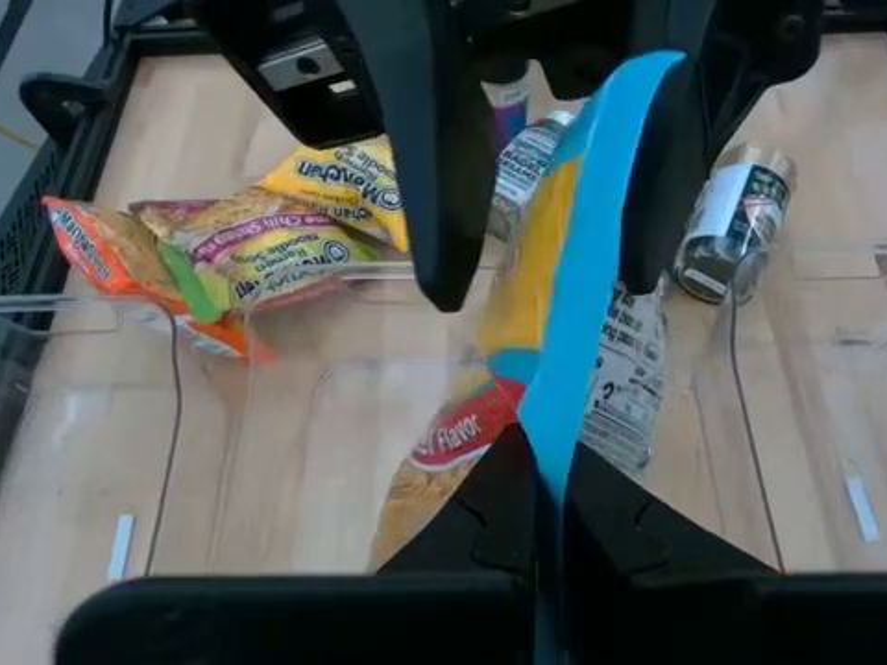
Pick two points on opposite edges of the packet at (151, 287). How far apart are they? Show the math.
Actual size ≈ 14.4 cm
Opposite edges: (62, 198), (217, 354)
Apparent size = sqrt((217 - 62)^2 + (354 - 198)^2) = 220 px
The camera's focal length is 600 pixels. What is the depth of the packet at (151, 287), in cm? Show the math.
Distance from the camera = focal length * actual size / apparent size = 600 * 14.4 / 220 = 39.3 cm
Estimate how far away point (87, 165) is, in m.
0.500
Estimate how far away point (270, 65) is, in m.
0.161
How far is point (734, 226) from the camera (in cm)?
40.0
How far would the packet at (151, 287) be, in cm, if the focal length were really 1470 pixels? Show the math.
Distance from the camera = focal length * actual size / apparent size = 1470 * 14.4 / 220 = 96.2 cm
